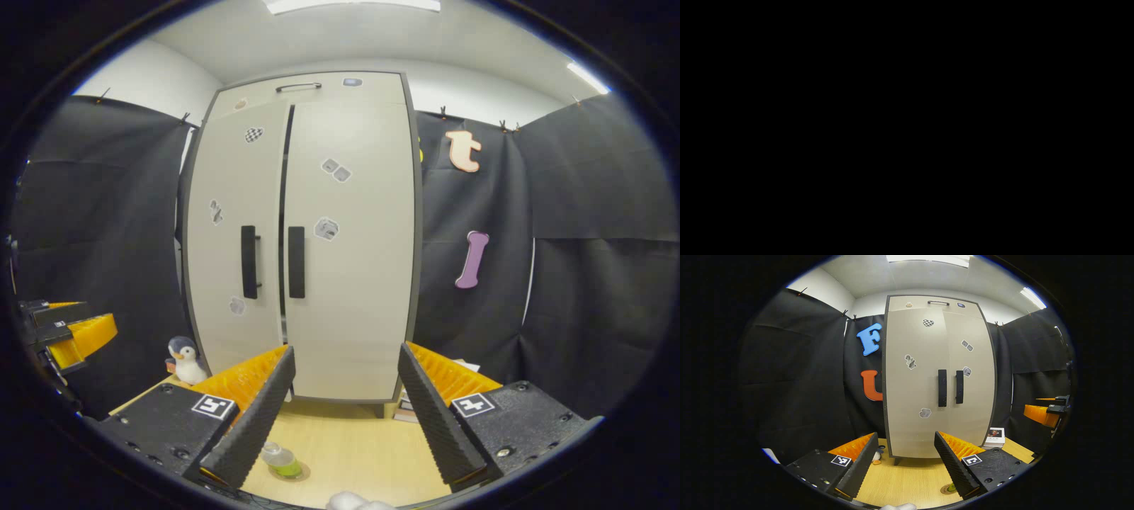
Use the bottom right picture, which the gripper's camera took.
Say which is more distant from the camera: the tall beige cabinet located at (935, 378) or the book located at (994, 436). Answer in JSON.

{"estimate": "book"}

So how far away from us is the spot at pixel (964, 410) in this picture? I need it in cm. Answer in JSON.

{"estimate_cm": 39.8}

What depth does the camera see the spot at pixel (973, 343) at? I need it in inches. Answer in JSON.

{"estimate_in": 15.1}

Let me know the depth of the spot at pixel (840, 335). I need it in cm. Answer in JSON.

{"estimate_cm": 81.9}

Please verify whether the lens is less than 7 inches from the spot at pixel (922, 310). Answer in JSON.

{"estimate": false}

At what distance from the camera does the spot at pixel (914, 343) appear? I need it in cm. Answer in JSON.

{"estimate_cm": 40.2}

